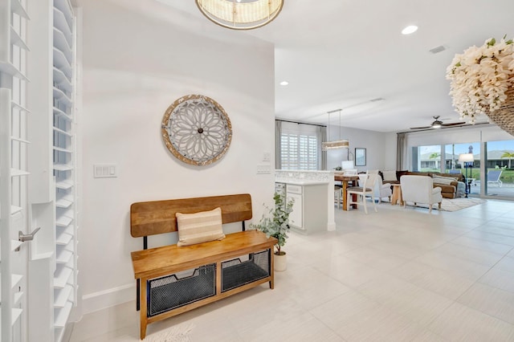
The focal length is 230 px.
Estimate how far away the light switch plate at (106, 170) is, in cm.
193.4
